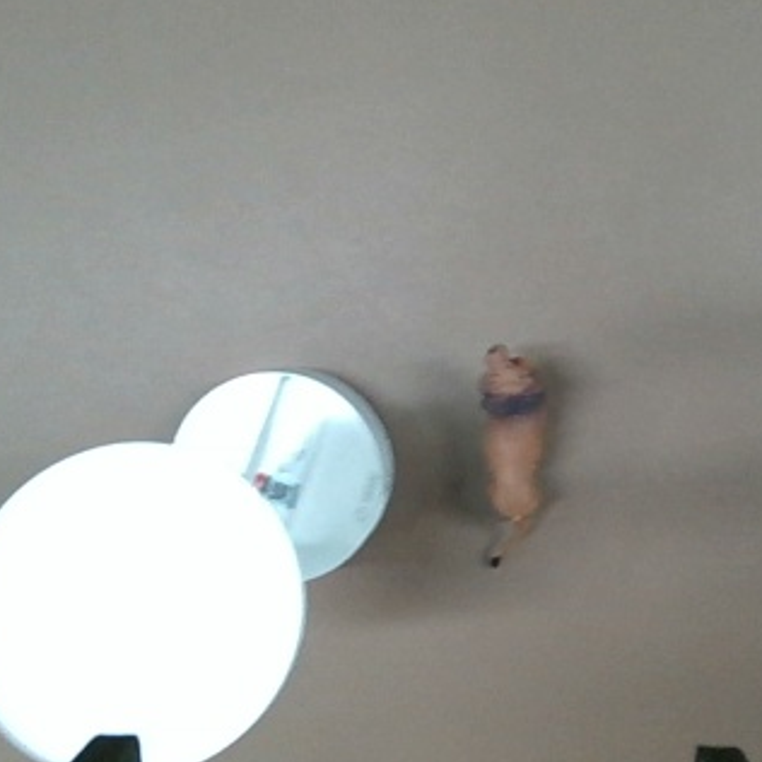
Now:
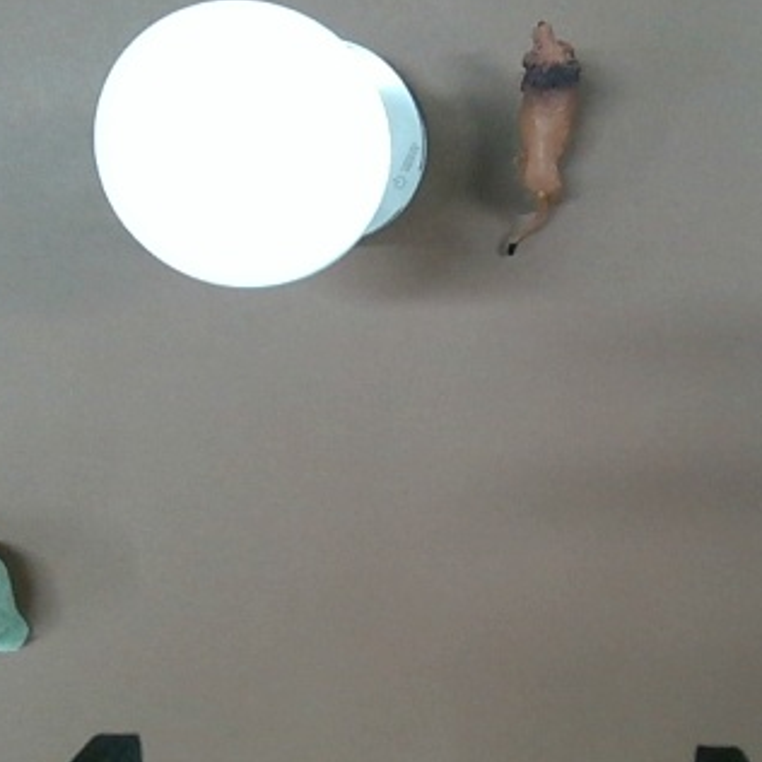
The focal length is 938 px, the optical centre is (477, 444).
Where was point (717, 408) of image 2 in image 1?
[747, 711]
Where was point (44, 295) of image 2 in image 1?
hidden
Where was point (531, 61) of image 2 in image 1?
[487, 389]
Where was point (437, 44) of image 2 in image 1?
[394, 353]
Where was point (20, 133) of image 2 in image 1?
out of view
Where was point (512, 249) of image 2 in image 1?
[496, 562]
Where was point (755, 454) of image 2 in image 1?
out of view
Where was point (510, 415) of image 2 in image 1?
[513, 736]
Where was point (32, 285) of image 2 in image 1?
out of view
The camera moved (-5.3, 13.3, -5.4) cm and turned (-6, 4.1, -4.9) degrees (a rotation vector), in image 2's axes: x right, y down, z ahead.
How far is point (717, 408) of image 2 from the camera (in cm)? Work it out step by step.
Same point in image 1: (747, 711)
Lens distortion: small
Without the rotation = (747, 711) rotated by (6, -4.1, 4.9) degrees = (651, 622)
Parallax in y = 622 − 408 = 214 px
Pixels from centre = 622 − 444 = 178 px
Depth = (focal length × move down − pixels from centre × move ahead) ÷ parallax = (938 × 13.3 − 178 × (-5.4)) ÷ 214 = (12475.4 − (-961.2)) ÷ 214 = 13436.6 ÷ 214 = 62.8 cm
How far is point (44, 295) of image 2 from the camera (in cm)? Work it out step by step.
Same point in image 1: hidden, so can't triangulate
Depth ≈ 60.9 cm
